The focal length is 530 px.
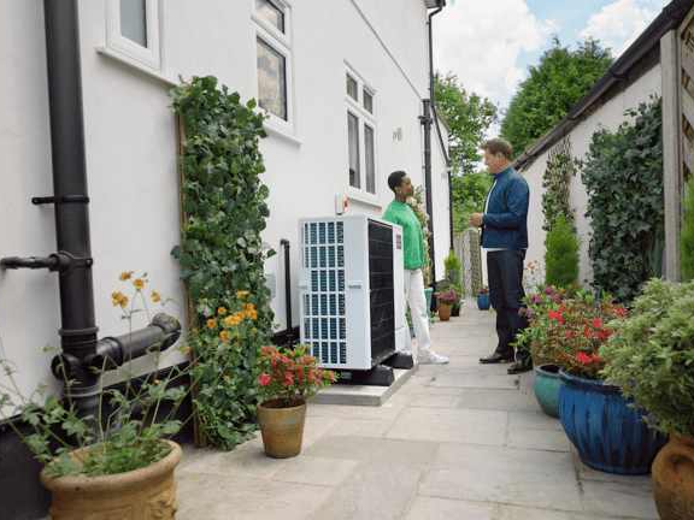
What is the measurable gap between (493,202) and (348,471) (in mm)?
3099

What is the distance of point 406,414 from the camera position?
3812mm

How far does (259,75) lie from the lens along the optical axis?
14.2 feet

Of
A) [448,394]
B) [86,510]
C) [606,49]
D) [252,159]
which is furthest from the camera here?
[606,49]

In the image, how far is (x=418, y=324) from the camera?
5.44m

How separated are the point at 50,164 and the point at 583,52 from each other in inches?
962

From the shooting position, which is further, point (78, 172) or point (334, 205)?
point (334, 205)

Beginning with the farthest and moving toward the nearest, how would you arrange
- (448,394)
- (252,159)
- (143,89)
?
(448,394) → (252,159) → (143,89)

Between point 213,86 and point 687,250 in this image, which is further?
point 213,86

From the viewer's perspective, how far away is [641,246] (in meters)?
4.41

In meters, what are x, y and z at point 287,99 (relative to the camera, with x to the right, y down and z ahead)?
(-0.52, -1.42, 4.74)

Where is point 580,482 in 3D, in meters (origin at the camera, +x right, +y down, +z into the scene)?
(1.12, 1.06, 2.51)

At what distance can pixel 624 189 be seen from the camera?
4381mm

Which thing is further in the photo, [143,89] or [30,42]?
[143,89]

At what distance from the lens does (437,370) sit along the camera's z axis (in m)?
5.26

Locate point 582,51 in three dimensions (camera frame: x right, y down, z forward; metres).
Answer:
(10.06, -8.92, 22.34)

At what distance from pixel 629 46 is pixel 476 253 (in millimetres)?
10014

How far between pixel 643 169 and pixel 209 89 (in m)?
3.31

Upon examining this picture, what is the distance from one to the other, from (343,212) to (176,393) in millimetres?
3719

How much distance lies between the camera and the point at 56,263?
224 cm

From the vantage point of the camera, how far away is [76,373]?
233 cm

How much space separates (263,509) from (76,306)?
3.95 feet

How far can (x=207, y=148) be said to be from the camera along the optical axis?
10.3 ft
